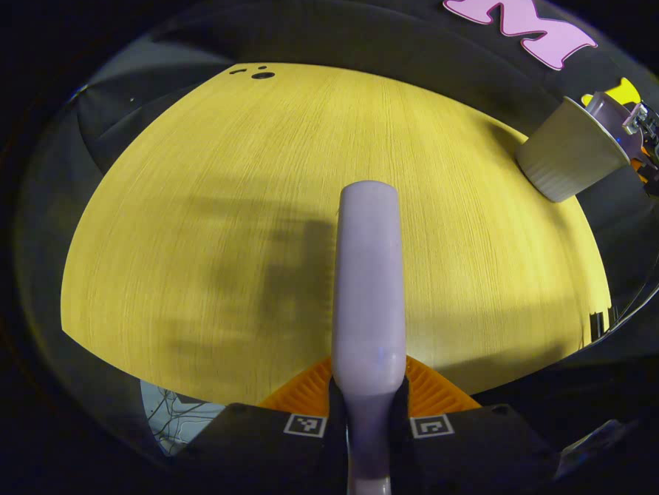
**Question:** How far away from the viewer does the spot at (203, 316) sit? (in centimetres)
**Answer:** Maybe 18.2 cm.

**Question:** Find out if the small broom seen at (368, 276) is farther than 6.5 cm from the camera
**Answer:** Yes.

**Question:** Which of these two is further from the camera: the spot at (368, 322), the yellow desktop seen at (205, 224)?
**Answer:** It's the yellow desktop seen at (205, 224).

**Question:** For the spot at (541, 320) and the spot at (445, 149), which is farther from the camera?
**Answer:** The spot at (445, 149), by depth.

